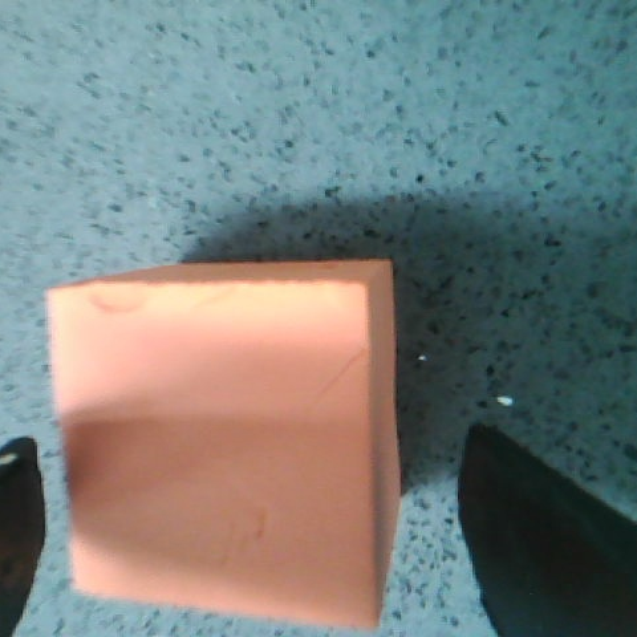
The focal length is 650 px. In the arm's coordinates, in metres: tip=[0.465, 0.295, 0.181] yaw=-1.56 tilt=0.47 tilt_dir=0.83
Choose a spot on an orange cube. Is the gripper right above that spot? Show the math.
Orange cube: at (224, 390)
Going straight down, the gripper lands at: (262, 481)
Gap right in the image ≈ 0.000 m
Gap up in the image ≈ 0.019 m
Image right, in the arm's axes = (cos(yaw), sin(yaw)) = (cos(-1.56), sin(-1.56)) = (0.011, -1.000)
Image up, in the arm's axes = (-sin(yaw), cos(yaw)) = (1.000, 0.011)
Move = gap right × image right + gap up × image up = 0.000 × (0.011, -1.000) + 0.019 × (1.000, 0.011) = (0.019, 0.000) m
Goal = tip + move = (0.465, 0.295) + (0.019, 0.000) = (0.484, 0.295) m
Length of the move = √(0.019² + 0.000²) = 0.019 m
Lined up (within 0.02 m)? 0.019 < 0.02, so yes
